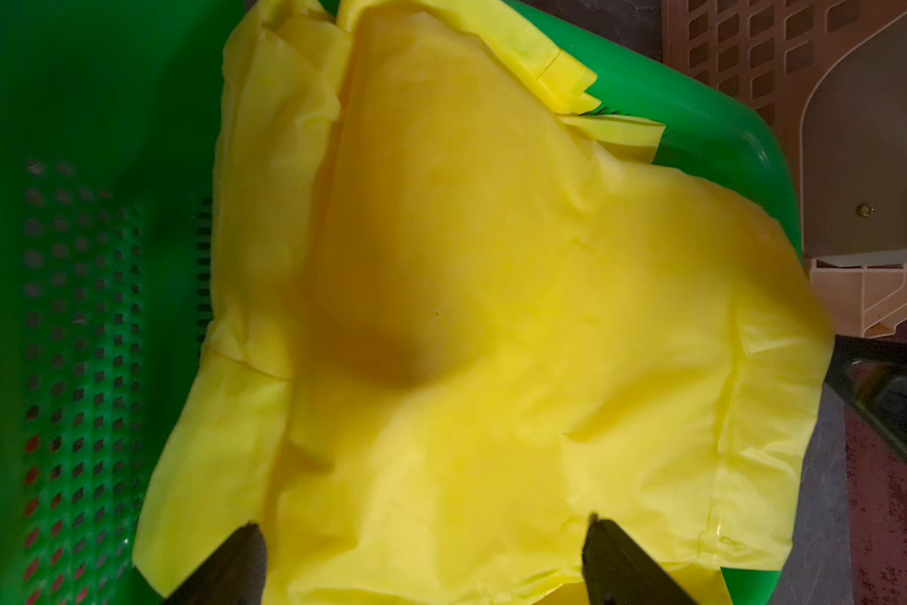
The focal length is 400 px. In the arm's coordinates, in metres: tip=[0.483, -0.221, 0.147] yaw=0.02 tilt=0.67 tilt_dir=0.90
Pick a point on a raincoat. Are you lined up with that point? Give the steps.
Raincoat: pixel (477, 330)
Going straight down, the gripper lands at: (367, 478)
Offset right in the image ≈ 0.036 m
Offset up in the image ≈ 0.046 m
Image right, in the arm's axes = (cos(yaw), sin(yaw)) = (cos(0.02), sin(0.02)) = (1.000, 0.020)
Image up, in the arm's axes = (-sin(yaw), cos(yaw)) = (-0.020, 1.000)
Move = offset right * image right + offset up * image up = 0.036 * (1.000, 0.020) + 0.046 * (-0.020, 1.000) = (0.035, 0.047) m
New position = tip + move = (0.483, -0.221) + (0.035, 0.047) = (0.518, -0.174) m
Length of the move = sqrt(0.035^2 + 0.047^2) = 0.059 m
Lined up (within 0.02 m)? 0.059 >= 0.02, so no
